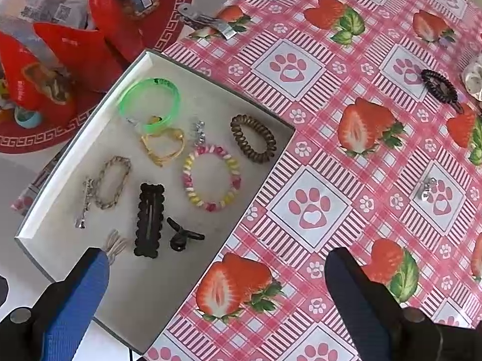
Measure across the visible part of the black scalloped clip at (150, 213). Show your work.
True size ≈ 8.0 cm
Endpoints: (146, 256), (153, 184)
Apparent size = √((153 − 146)² + (256 − 184)²) = 72 px
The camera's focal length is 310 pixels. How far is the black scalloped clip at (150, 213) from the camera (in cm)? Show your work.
Distance from the camera = focal length × true size ÷ apparent size = 310 × 8.0 ÷ 72 = 34.4 cm
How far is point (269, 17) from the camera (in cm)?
39.5
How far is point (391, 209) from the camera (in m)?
0.32
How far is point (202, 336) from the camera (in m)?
0.31
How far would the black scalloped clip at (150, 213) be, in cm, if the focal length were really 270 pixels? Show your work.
Distance from the camera = focal length × true size ÷ apparent size = 270 × 8.0 ÷ 72 = 30.0 cm
